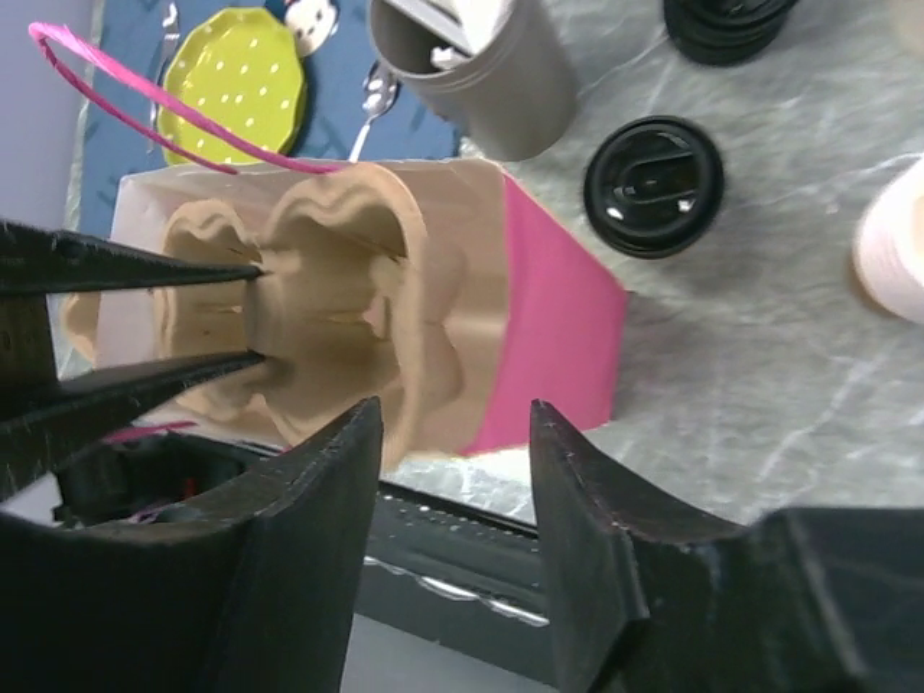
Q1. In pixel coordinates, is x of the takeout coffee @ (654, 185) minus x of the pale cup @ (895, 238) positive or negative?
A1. negative

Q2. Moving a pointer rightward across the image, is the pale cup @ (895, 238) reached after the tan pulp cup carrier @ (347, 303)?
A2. yes

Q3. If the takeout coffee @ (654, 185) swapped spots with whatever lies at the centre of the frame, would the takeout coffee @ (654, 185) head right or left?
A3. left

